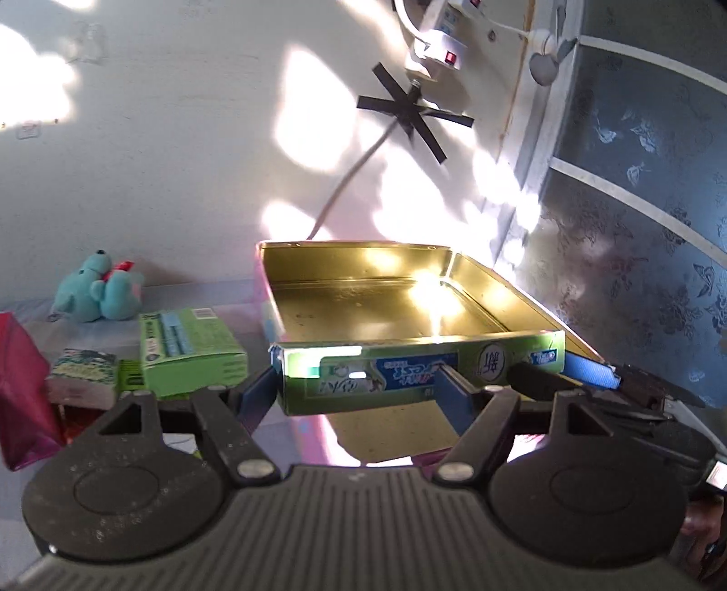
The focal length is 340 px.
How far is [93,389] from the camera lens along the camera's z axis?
18.0 cm

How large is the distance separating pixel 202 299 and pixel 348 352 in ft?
0.998

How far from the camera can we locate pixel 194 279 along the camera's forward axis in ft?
1.386

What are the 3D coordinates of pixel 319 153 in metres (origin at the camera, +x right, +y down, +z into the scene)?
(-0.048, -0.186, 0.423)

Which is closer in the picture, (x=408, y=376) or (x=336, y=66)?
(x=408, y=376)

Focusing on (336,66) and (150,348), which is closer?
(150,348)

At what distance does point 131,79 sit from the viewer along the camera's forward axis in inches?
9.85

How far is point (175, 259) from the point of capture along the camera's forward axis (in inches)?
15.50

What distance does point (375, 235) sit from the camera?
0.546 m

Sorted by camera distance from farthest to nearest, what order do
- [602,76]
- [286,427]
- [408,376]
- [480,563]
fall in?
1. [602,76]
2. [286,427]
3. [408,376]
4. [480,563]

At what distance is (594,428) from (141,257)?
455 mm

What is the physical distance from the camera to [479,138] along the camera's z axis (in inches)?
21.61

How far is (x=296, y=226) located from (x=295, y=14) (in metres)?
0.290

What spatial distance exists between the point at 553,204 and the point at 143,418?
0.697 metres

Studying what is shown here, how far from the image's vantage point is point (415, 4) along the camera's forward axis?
1.129 feet

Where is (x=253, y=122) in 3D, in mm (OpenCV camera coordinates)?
(-122, -204, 356)

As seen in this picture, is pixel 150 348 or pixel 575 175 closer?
pixel 150 348

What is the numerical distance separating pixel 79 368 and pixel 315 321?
0.843ft

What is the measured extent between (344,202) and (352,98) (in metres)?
0.153

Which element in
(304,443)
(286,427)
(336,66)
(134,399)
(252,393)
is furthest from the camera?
(336,66)

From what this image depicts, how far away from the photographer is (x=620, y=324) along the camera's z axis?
1.559 feet

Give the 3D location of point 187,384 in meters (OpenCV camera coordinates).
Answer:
(-0.121, 0.064, 0.218)

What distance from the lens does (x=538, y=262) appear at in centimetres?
62.0
